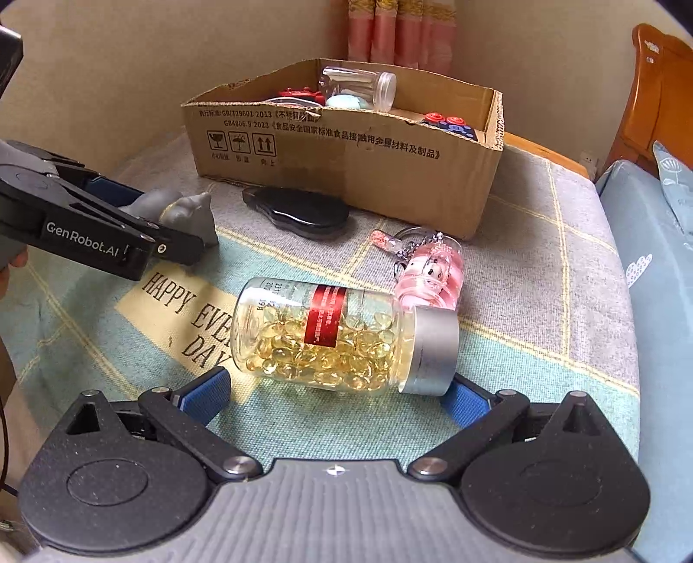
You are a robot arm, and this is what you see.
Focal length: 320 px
> Estimate how far from the lens the red label is.
1: 12.8 centimeters 2: 19.5 centimeters
1
> How long do you think the red label is?
1: 4.2 centimeters 2: 2.5 centimeters
2
> What depth does the camera see the cardboard box at?
1: 19.3 centimeters 2: 28.6 centimeters 3: 42.3 centimeters
1
> Quick check: width of the red label?
1: 9.6 centimeters 2: 2.4 centimeters 3: 4.8 centimeters 4: 1.2 centimeters
4
